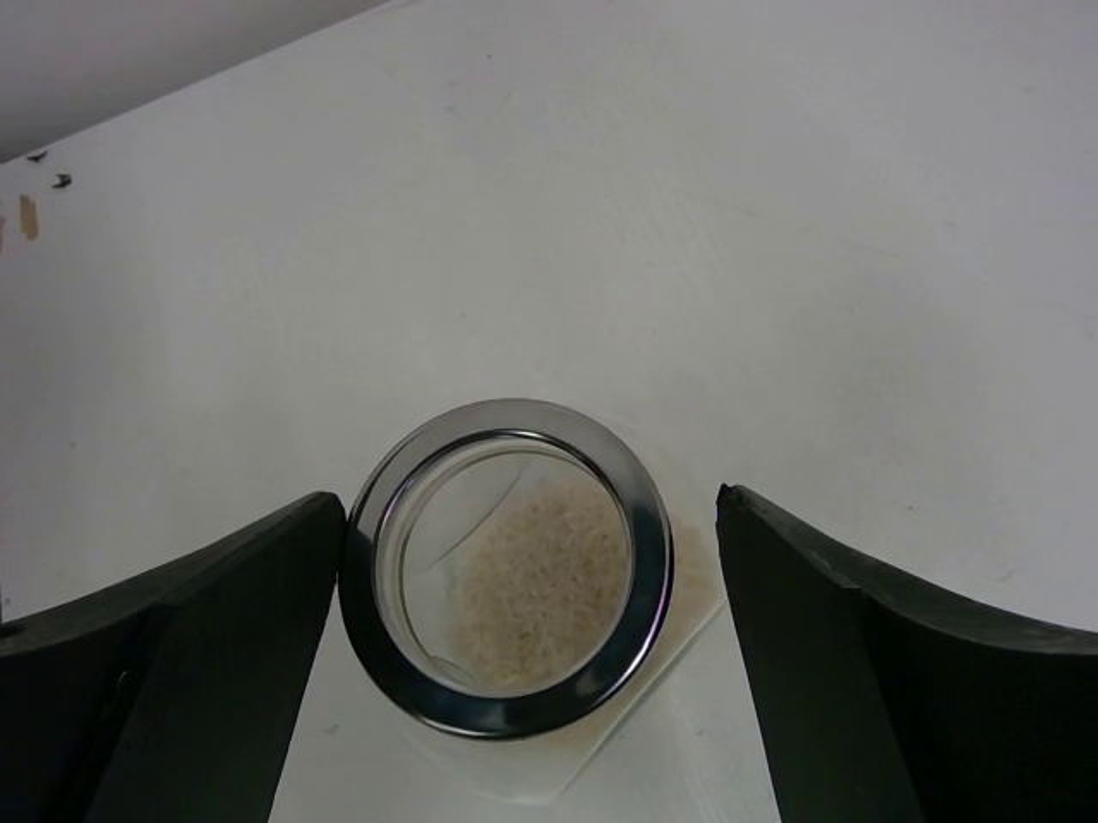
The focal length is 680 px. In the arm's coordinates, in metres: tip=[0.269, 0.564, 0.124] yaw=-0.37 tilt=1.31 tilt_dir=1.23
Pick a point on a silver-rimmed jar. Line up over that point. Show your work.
Silver-rimmed jar: pixel (440, 484)
Spot straight below the gripper: (569, 580)
Offset right in the picture ≈ -0.018 m
Offset up in the picture ≈ 0.003 m
Picture right, in the arm's axes = (cos(yaw), sin(yaw)) = (cos(-0.37), sin(-0.37)) = (0.932, -0.362)
Picture up, in the arm's axes = (-sin(yaw), cos(yaw)) = (0.362, 0.932)
Move = offset right × picture right + offset up × picture up = -0.018 × (0.932, -0.362) + 0.003 × (0.362, 0.932) = (-0.016, 0.009) m
Target = tip + move = (0.269, 0.564) + (-0.016, 0.009) = (0.253, 0.573) m
Length of the move = √((-0.016)² + 0.009²) = 0.018 m
Lined up before moving (within 0.02 m)? 0.018 < 0.02, so yes
